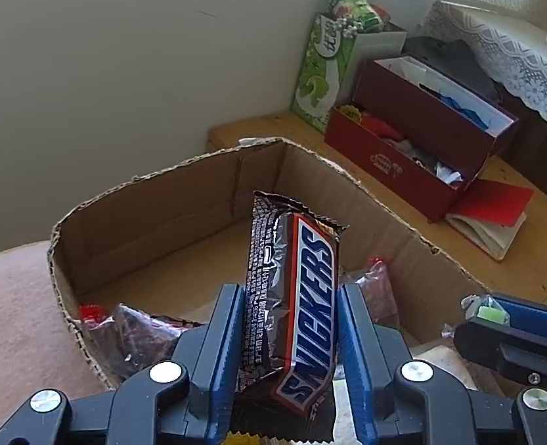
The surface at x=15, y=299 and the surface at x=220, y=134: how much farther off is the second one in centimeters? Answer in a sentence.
From the camera, the surface at x=220, y=134 is more distant than the surface at x=15, y=299 by 60.2cm.

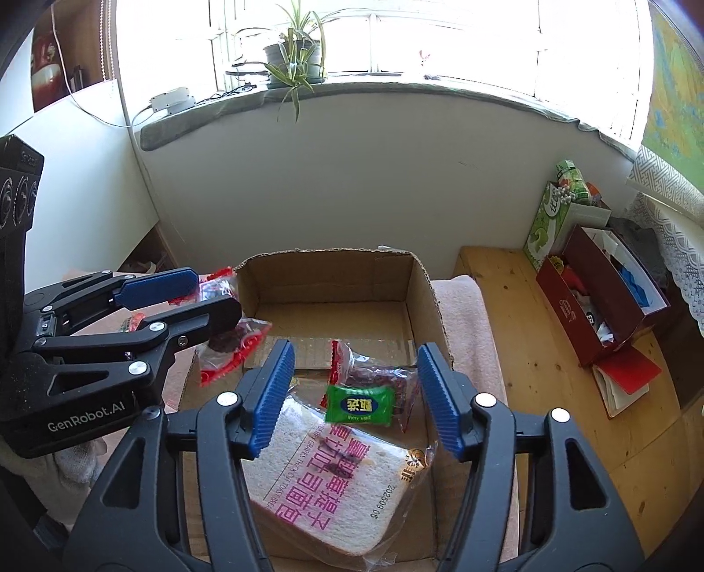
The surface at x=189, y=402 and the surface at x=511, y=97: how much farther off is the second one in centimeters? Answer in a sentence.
From the camera, the surface at x=511, y=97 is more distant than the surface at x=189, y=402 by 30.8cm.

